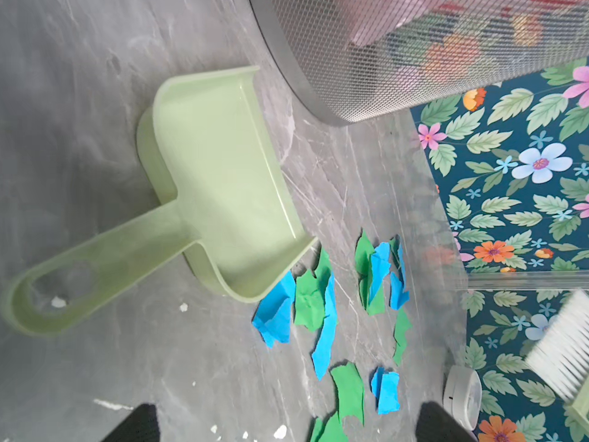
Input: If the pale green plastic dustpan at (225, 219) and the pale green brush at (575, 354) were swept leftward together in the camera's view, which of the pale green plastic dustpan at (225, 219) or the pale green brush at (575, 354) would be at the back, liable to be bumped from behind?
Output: The pale green brush.
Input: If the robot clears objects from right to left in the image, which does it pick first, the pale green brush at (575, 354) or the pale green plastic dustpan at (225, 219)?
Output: The pale green brush.
